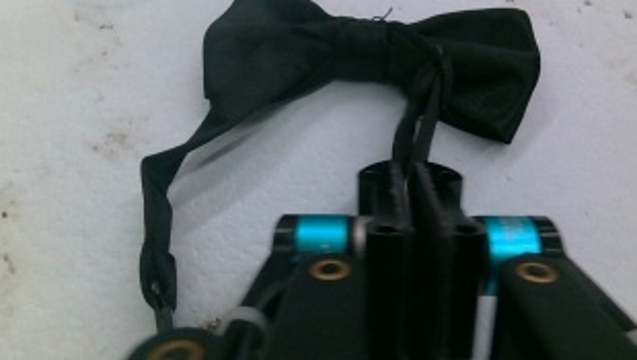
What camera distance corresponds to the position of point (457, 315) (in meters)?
0.076

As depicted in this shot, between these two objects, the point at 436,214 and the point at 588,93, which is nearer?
the point at 436,214

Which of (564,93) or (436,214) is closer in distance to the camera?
(436,214)

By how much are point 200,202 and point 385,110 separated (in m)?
0.061

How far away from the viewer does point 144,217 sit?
124 mm

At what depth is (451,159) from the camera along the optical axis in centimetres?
12.2

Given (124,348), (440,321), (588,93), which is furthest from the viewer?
(588,93)

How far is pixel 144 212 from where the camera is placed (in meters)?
0.125

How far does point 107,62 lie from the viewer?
160mm

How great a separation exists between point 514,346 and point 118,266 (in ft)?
0.320

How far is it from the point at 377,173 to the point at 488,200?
37mm

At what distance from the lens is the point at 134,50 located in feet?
0.531

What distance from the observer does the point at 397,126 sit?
0.131m

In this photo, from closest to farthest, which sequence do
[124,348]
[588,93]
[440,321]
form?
[440,321]
[124,348]
[588,93]

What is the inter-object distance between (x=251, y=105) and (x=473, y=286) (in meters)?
0.085

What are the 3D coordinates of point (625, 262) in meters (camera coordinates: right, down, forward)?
(0.077, 0.021, 0.104)

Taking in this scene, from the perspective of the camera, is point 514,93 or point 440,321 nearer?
point 440,321

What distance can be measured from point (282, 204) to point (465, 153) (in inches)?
2.12

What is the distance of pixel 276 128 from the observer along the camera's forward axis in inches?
5.41

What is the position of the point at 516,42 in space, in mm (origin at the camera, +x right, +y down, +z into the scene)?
(62, -43, 134)

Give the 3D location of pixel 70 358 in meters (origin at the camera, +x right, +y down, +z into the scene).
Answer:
(-0.057, 0.041, 0.108)

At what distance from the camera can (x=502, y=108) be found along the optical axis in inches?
4.90

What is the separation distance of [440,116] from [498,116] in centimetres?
1.7
